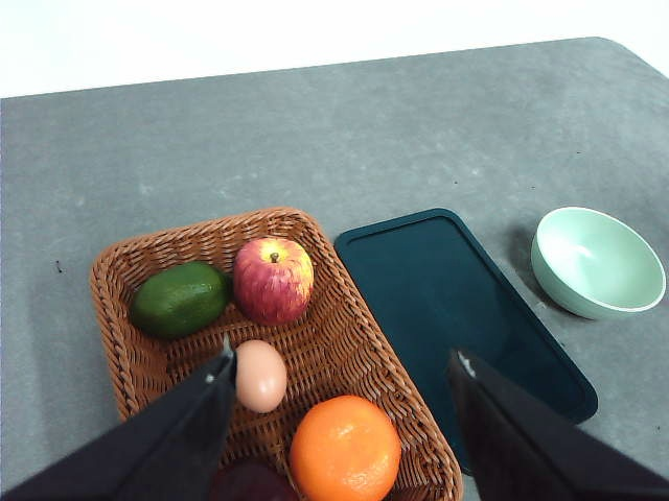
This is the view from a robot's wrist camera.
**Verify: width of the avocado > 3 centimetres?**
Yes

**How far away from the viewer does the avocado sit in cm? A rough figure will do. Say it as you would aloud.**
Thirty-eight centimetres

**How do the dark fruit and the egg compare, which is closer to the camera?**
The dark fruit

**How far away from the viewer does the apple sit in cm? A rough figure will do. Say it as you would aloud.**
Thirty-nine centimetres

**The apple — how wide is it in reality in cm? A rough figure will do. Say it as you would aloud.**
Seven centimetres

